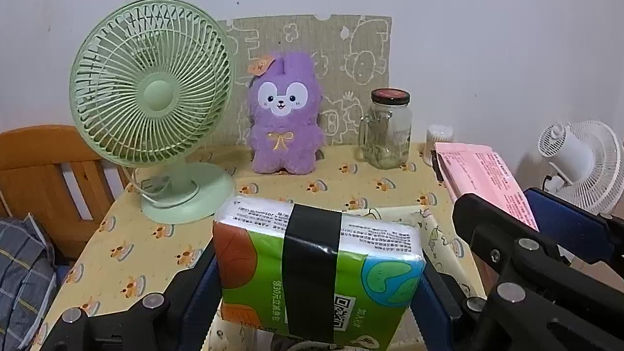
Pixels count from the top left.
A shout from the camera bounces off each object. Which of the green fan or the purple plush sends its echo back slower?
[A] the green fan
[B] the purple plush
[B]
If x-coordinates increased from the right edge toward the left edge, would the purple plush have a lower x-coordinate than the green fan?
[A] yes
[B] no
[A]
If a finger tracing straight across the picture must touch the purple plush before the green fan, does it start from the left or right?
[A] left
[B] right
[B]
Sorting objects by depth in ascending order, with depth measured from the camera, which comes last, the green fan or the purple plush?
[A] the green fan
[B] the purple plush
[B]
